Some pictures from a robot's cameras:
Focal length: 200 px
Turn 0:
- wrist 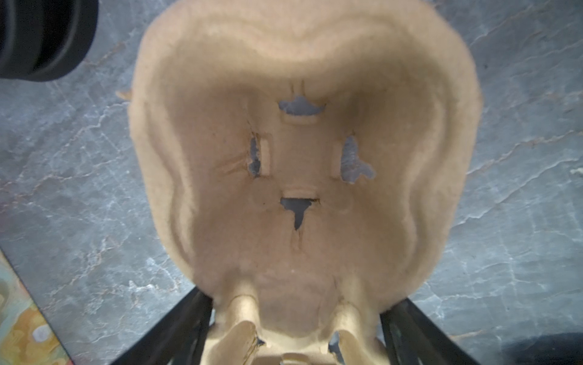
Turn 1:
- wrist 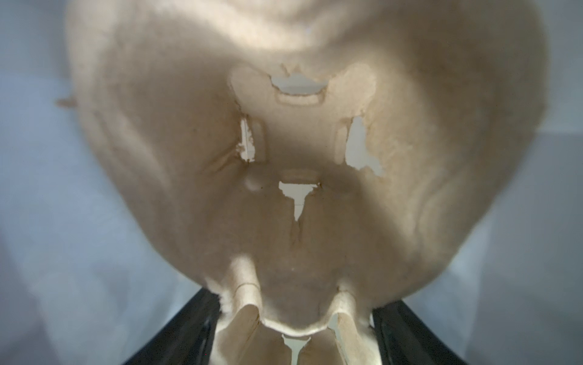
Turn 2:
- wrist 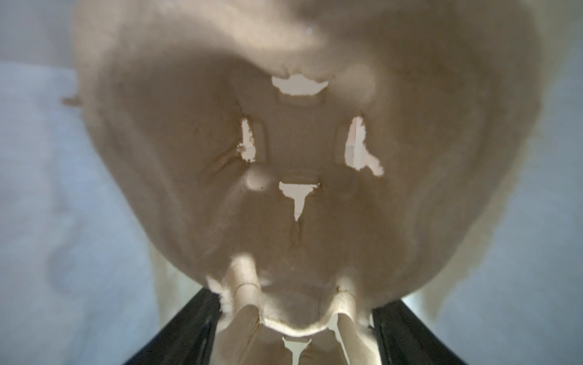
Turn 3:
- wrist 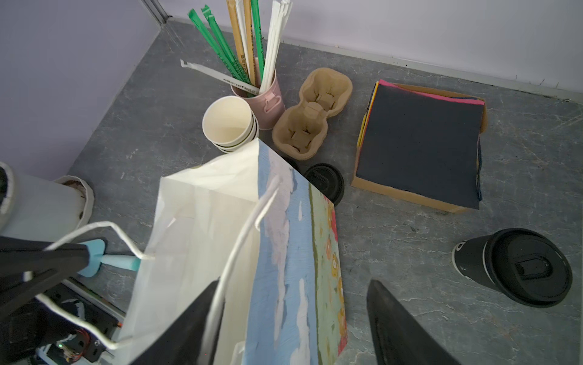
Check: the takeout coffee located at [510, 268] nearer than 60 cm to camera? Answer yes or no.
Yes

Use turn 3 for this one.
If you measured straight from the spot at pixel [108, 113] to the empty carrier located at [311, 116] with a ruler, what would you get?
59.6 cm

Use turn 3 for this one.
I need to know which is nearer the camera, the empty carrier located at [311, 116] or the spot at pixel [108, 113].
The empty carrier located at [311, 116]

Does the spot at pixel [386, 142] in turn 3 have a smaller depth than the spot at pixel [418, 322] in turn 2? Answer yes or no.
No

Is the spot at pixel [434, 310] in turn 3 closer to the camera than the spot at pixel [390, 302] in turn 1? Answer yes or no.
No

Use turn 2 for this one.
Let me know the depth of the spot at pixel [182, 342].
7.2 cm

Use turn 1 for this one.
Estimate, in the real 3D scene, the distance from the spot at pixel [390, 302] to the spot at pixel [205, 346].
7.2 cm

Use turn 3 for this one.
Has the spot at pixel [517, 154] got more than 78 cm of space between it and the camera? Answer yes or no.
No

